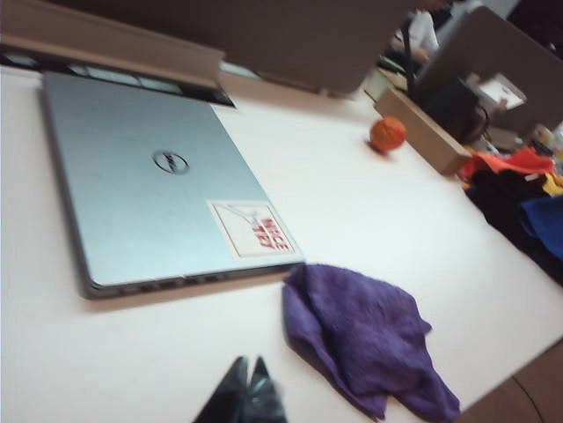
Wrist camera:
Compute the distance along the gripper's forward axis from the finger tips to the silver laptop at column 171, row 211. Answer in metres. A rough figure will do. 0.30 metres or so.
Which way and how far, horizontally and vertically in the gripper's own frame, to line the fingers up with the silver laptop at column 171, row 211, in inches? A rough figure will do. In the end effector's frame, pointing the fingers straight at the silver laptop at column 171, row 211 calls for a shift of 5 inches to the left and 5 inches down.
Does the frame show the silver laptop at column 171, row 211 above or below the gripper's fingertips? In the frame, the silver laptop at column 171, row 211 is above the gripper's fingertips.
